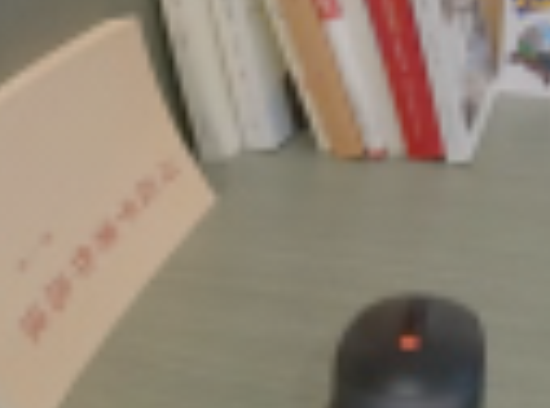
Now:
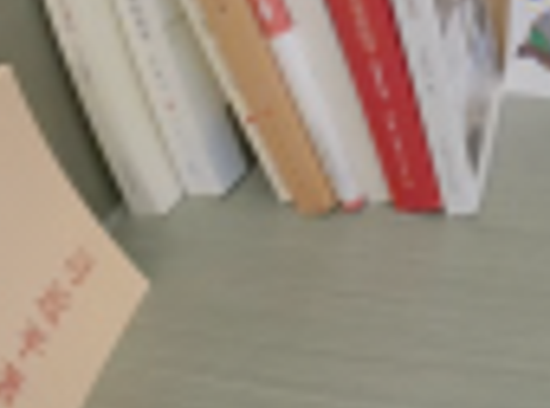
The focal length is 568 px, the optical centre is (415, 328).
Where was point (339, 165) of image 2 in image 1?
[368, 120]
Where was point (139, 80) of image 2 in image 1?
[221, 52]
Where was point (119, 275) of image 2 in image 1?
[195, 186]
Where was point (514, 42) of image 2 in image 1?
[506, 49]
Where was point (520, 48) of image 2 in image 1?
[511, 55]
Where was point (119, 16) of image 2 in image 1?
[213, 1]
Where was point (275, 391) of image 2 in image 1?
[312, 259]
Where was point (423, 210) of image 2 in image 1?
[429, 158]
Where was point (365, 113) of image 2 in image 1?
[389, 81]
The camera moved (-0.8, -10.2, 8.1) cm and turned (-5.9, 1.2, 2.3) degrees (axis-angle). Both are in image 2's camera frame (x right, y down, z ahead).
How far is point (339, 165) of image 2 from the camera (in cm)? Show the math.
In image 1: (368, 120)
Lens distortion: too large to triangulate
Estimated depth ~ 29.8 cm
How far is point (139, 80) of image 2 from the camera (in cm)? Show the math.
In image 1: (221, 52)
Lens distortion: too large to triangulate
Estimated depth ~ 26.8 cm
